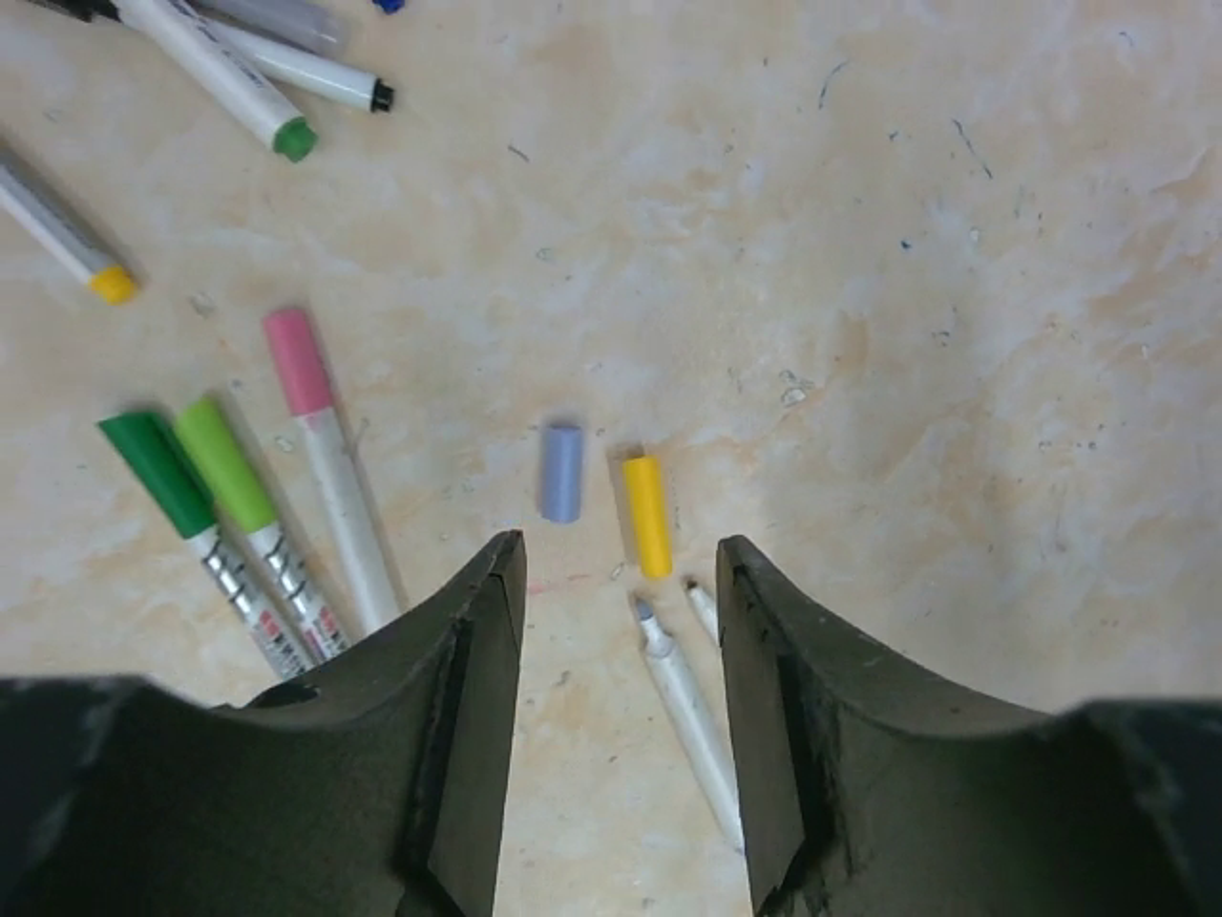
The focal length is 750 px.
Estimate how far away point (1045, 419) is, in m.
0.274
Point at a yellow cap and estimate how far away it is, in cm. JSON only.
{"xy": [111, 285], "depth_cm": 20.9}
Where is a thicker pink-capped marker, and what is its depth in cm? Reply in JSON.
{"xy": [291, 333], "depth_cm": 22.2}
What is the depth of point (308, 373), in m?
0.224
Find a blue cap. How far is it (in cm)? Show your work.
Location: (562, 440)
Endpoints: (559, 522), (565, 425)
Span in pixels = √((565 - 559)² + (522 - 425)²) = 97 px
Real span ≈ 3.1 cm
Depth = focal length · real span / span in pixels = 750 · 3.1 / 97 = 24.0 cm
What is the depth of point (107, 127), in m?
0.209
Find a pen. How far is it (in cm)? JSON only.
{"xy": [48, 220], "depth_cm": 20.3}
